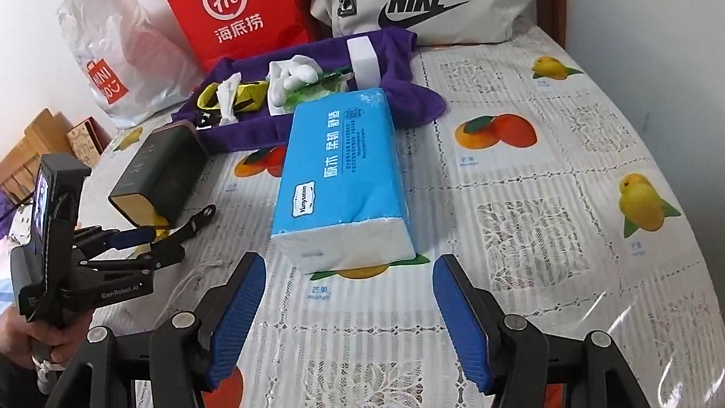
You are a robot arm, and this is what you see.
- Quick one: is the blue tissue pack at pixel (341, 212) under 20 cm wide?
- yes
